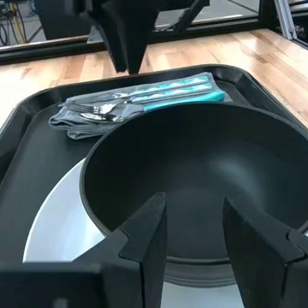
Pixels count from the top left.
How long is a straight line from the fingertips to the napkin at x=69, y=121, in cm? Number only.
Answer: 28.3
